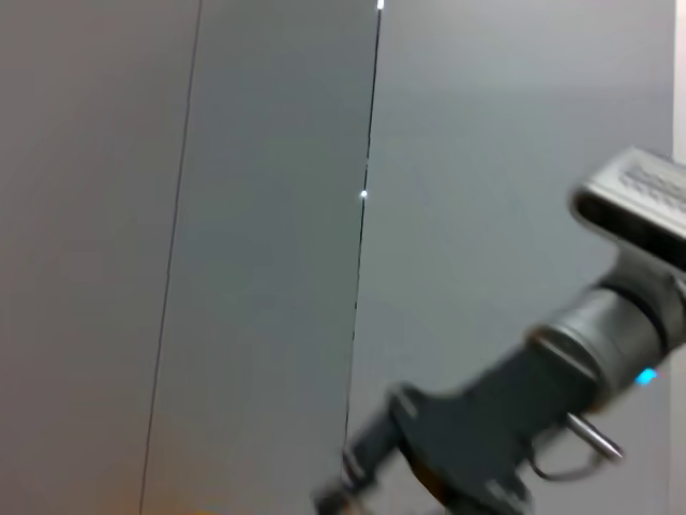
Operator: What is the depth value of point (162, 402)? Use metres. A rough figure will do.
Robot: That's 0.57 m.
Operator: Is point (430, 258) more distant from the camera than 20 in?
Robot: Yes
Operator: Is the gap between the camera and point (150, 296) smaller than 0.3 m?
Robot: No
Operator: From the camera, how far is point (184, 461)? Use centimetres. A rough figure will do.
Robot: Maybe 60 cm.
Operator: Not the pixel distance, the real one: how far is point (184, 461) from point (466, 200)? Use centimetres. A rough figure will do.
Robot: I'd say 51 cm.
